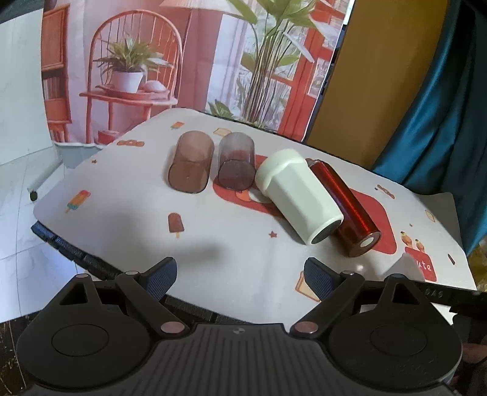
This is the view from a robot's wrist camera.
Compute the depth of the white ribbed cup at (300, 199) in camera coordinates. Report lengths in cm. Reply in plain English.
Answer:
From the lens, the white ribbed cup at (300, 199) is about 30.8 cm away.
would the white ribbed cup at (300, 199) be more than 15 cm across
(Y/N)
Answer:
N
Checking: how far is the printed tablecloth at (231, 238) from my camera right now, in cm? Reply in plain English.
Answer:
Looking through the camera, the printed tablecloth at (231, 238) is about 31.2 cm away.
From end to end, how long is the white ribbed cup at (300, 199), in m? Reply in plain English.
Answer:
At full length, the white ribbed cup at (300, 199) measures close to 0.152 m.
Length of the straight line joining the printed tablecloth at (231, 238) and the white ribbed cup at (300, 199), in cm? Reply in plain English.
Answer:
A straight line from the printed tablecloth at (231, 238) to the white ribbed cup at (300, 199) would be 10.8 cm long.
